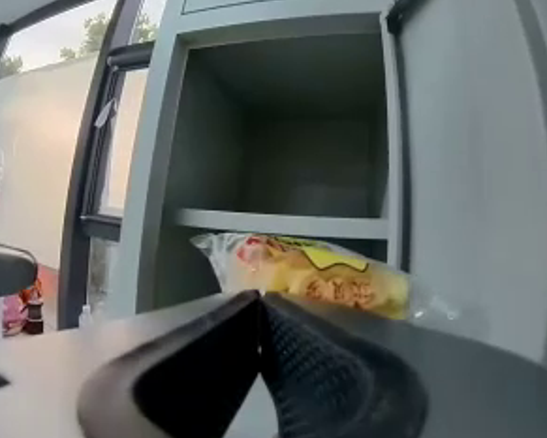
Q: Q: distance between the bag at (314,275) and pixel (79,211), in mm?
A: Pixel (79,211) lies at a distance from the bag at (314,275) of about 1369 mm.
Q: Depth comparison between pixel (312,83) and the bag at (314,275): which is farther?
A: Of the pair pixel (312,83) and the bag at (314,275), the one farther out is pixel (312,83).
Q: Less than 60 mm from the camera: is that where pixel (311,262) is? (Y/N)
A: N
